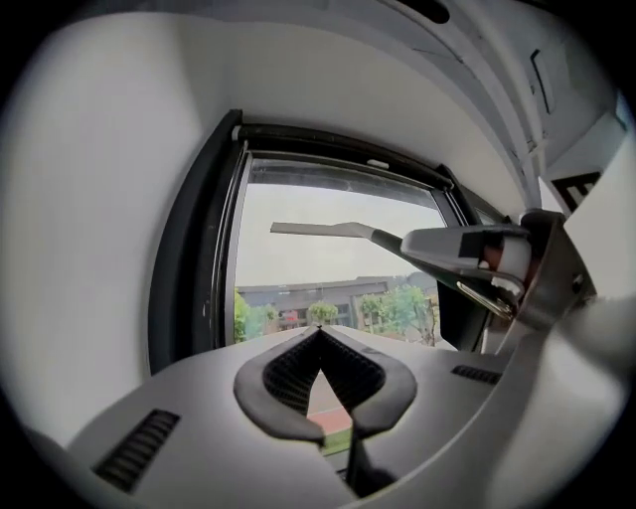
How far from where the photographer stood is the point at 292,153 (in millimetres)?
341

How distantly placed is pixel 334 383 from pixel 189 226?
0.25m

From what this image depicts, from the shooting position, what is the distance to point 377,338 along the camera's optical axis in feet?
0.27

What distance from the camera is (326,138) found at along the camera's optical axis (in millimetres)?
339

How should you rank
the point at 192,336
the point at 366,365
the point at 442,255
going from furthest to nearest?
the point at 192,336
the point at 442,255
the point at 366,365

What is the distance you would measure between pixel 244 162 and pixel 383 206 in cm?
43.5

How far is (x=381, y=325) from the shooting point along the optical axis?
0.35 metres

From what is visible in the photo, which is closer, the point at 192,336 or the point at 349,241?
the point at 192,336

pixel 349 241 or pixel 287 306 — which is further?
pixel 349 241

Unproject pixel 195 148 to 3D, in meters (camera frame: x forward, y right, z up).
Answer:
(0.199, -0.232, 0.198)

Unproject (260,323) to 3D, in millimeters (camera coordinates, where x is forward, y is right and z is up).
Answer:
(284, -121, -146)

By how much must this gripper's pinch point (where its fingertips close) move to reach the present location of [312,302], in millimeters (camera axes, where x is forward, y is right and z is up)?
(219, -22, -58)

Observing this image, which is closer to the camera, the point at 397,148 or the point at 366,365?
the point at 366,365

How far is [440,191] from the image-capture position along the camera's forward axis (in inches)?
21.01

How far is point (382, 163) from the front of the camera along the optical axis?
0.40 meters

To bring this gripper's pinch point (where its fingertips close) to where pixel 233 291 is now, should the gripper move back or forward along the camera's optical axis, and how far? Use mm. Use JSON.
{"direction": "forward", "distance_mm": 128}

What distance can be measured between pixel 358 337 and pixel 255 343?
0.06m

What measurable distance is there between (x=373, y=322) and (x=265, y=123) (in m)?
0.66

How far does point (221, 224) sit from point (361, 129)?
52.3 centimetres

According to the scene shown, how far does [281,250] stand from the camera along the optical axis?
0.35 metres

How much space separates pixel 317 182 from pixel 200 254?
375mm

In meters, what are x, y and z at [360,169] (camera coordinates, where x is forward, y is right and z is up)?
(0.481, 0.147, 0.299)

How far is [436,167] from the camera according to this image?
0.56 meters

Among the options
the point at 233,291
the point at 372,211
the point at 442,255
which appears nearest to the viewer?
the point at 442,255

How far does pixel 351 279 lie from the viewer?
0.37 meters

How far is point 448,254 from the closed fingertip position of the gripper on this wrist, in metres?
0.10

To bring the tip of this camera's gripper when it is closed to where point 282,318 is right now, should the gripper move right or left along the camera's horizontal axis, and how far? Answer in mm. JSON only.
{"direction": "left", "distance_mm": 85}
